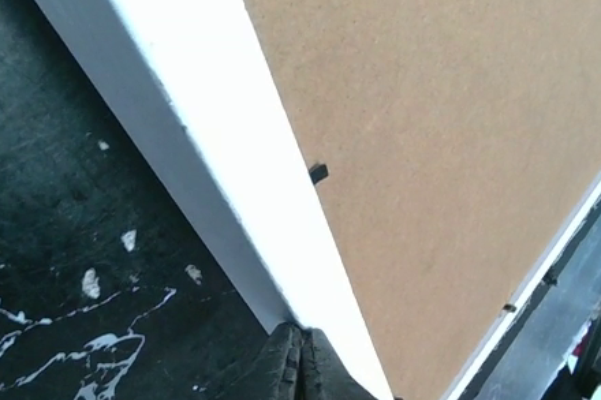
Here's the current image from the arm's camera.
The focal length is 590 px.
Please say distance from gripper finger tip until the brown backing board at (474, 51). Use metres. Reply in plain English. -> Around 0.092 m to the brown backing board at (474, 51).
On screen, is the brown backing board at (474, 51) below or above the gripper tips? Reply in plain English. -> The brown backing board at (474, 51) appears above the gripper tips in the image.
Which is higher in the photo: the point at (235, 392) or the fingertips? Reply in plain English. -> In the photo, the fingertips appear higher than the point at (235, 392).
